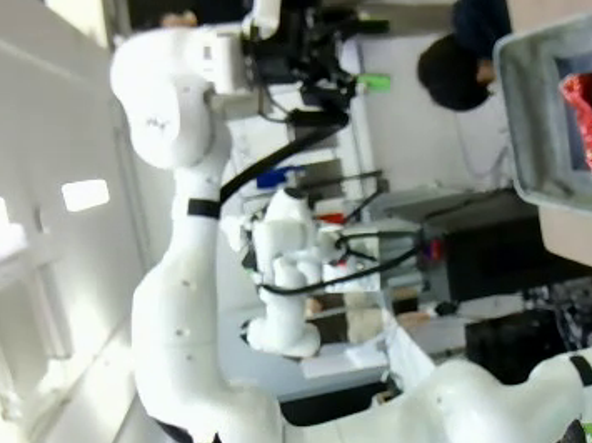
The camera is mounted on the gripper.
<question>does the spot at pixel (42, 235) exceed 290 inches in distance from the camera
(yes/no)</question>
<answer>no</answer>
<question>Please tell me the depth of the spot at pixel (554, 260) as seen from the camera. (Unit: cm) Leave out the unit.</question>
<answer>199.3</answer>
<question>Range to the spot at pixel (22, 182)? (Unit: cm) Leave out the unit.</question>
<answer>345.7</answer>
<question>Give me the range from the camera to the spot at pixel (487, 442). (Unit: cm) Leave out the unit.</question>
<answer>68.8</answer>
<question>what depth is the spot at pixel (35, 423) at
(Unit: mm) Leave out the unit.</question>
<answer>2848</answer>
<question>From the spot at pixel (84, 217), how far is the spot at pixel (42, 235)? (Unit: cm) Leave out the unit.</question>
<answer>86.5</answer>
